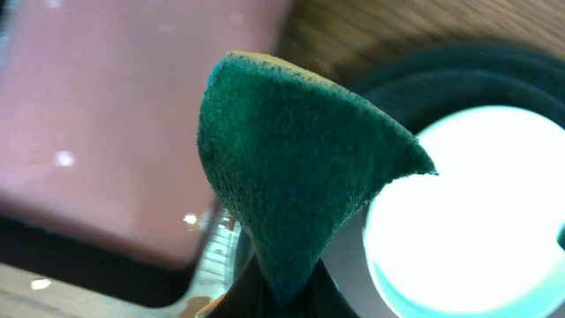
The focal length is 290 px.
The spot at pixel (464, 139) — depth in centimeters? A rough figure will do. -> 22 cm.
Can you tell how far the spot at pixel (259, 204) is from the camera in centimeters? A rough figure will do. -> 7 cm.
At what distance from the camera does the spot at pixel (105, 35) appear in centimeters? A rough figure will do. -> 20 cm.
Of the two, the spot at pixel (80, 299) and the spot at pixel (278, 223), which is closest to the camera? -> The spot at pixel (278, 223).
